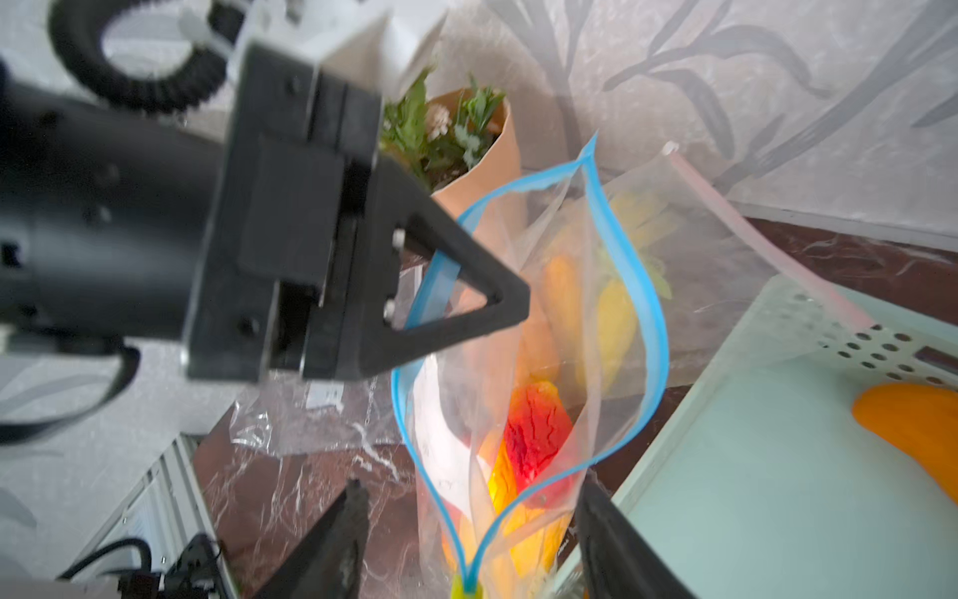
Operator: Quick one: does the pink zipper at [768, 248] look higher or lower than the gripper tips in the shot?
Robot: higher
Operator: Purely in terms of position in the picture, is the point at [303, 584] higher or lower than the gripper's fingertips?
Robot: lower
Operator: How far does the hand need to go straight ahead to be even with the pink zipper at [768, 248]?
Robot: 22.3 cm
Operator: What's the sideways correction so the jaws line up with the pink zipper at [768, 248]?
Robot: right 26.1 cm
